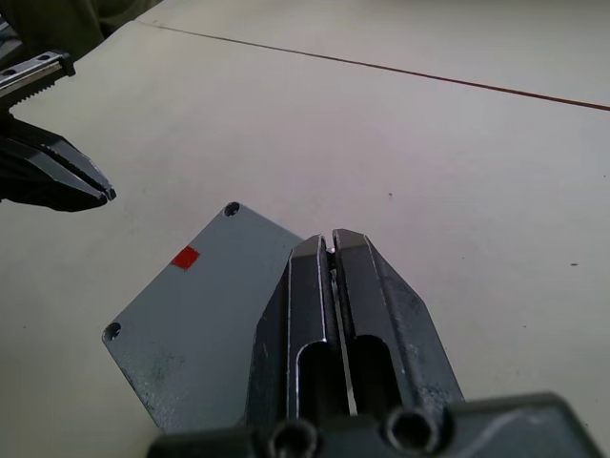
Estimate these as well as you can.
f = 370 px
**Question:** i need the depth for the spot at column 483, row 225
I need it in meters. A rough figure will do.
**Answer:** 0.18 meters.

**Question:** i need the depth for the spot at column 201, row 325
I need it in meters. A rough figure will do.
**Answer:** 0.12 meters.

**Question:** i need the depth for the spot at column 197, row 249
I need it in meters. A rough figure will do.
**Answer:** 0.14 meters.

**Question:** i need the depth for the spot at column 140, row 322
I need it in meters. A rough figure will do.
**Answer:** 0.13 meters.

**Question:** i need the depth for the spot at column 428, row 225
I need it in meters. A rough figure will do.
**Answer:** 0.19 meters.

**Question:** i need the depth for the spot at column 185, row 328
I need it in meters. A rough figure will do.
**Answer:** 0.12 meters.

